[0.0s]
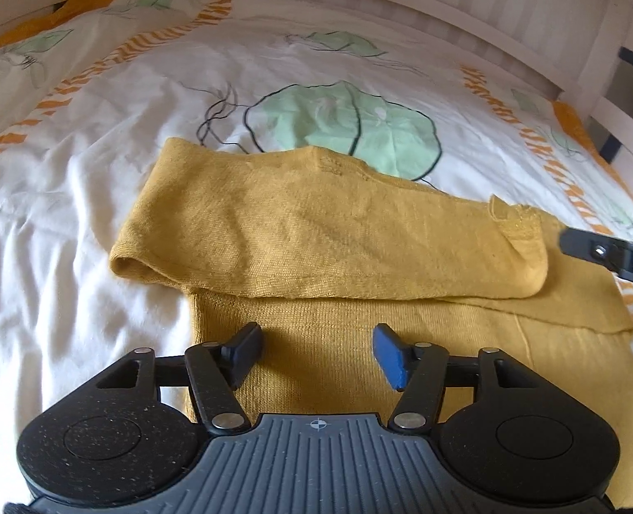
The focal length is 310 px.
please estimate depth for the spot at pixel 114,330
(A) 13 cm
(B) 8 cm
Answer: A
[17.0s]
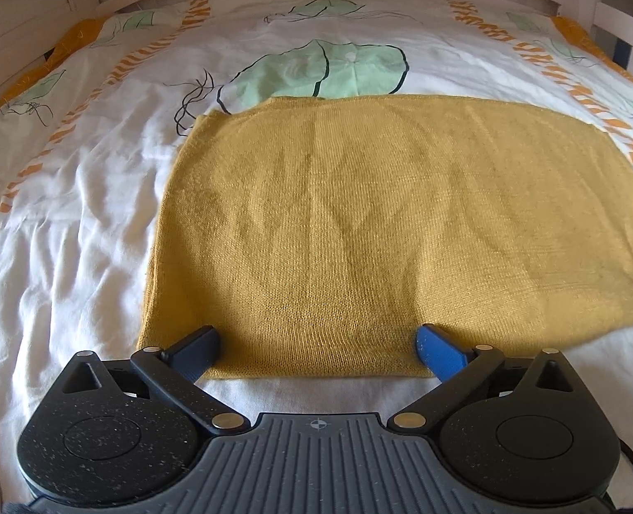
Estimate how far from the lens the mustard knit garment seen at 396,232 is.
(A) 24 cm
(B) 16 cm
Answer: B
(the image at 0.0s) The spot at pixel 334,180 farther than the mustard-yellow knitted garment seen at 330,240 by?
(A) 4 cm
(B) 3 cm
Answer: A
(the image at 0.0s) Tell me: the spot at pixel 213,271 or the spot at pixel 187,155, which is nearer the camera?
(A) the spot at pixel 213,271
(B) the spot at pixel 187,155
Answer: A
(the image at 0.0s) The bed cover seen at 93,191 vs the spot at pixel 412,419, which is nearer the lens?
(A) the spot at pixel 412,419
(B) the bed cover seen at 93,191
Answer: A
